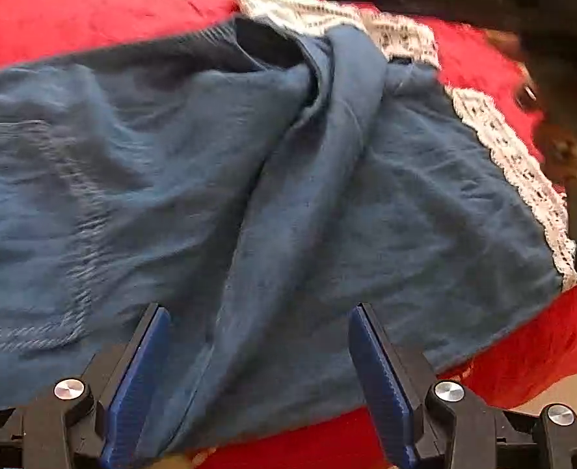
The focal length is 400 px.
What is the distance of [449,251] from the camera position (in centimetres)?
20.4

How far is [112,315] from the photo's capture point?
129mm

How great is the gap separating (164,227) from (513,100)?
0.410m

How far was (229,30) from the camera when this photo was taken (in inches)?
7.75

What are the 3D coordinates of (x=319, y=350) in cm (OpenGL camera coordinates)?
(1.2, -4.5, -15.3)

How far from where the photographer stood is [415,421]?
73 mm

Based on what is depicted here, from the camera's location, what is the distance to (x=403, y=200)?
208 mm

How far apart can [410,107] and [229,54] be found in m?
0.144

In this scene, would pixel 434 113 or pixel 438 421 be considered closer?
pixel 438 421

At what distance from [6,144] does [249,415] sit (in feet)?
0.494

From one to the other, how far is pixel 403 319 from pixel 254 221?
3.15 inches

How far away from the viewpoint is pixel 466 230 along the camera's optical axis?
0.216 metres

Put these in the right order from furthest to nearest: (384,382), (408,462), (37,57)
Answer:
(37,57)
(384,382)
(408,462)

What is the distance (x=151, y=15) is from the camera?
0.243m

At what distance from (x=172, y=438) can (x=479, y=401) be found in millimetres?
97

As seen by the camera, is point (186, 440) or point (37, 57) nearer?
point (186, 440)

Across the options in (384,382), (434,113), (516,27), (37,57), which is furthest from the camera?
(434,113)

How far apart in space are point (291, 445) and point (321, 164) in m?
0.127

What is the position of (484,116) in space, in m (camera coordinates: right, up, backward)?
(0.181, 0.105, -0.324)

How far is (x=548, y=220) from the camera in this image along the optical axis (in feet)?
0.875

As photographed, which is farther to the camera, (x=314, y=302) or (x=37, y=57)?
(x=37, y=57)

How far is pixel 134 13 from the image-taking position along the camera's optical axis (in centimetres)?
23.8

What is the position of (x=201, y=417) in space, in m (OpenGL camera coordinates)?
(-0.029, -0.064, -0.126)
